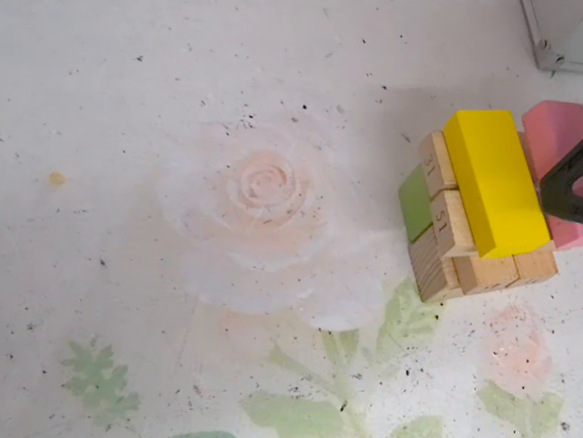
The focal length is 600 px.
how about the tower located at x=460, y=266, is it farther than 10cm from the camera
yes
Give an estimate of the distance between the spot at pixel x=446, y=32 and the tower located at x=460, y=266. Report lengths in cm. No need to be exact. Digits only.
17
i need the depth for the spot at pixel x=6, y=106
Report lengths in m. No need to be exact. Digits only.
0.30
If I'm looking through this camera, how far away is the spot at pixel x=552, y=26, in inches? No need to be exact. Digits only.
15
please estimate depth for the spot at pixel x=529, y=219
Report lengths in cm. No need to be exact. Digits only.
25
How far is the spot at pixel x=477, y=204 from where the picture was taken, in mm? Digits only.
249
